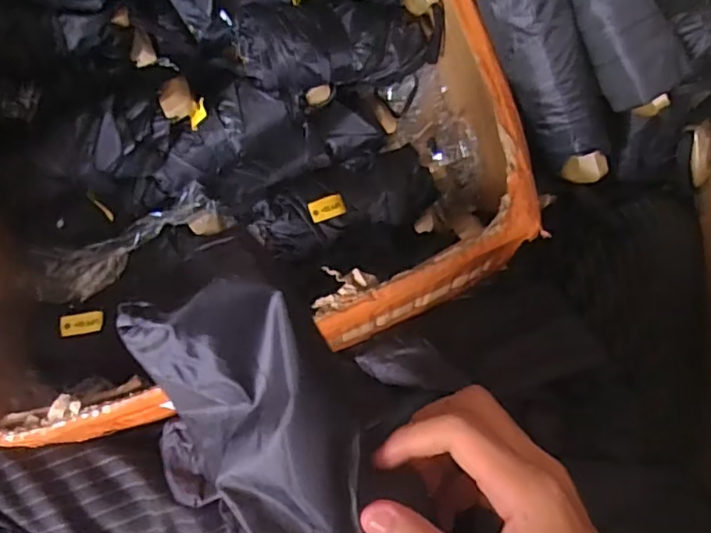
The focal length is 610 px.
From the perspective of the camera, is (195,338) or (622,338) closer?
(195,338)

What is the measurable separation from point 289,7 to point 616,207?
12.14 inches

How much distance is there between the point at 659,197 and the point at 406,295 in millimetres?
239

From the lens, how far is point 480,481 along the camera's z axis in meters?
0.25

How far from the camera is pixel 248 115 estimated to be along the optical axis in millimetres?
501

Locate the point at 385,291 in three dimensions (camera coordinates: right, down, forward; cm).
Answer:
(1.9, 1.6, 38.0)

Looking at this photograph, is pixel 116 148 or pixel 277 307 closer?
pixel 277 307

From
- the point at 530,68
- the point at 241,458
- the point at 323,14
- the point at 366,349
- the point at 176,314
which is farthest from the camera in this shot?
the point at 323,14

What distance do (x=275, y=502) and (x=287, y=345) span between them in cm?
6.4

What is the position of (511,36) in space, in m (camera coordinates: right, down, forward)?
(0.100, -0.148, 0.391)

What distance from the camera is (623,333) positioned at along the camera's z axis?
17.20 inches

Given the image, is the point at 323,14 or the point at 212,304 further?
the point at 323,14

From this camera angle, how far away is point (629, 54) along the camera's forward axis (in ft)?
1.26

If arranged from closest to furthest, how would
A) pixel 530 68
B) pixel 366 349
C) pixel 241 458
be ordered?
pixel 241 458 → pixel 530 68 → pixel 366 349

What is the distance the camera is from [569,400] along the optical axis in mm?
418

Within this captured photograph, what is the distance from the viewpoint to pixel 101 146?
1.539ft

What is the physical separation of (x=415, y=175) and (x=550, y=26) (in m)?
0.17

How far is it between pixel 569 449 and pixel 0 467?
38.6cm

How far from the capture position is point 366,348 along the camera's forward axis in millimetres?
445

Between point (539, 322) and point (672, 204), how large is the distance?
6.06 inches

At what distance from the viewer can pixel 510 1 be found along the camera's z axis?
0.38 m

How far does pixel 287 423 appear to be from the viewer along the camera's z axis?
23.1 centimetres

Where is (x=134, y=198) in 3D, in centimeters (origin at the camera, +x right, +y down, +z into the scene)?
(-18.9, -5.8, 52.0)
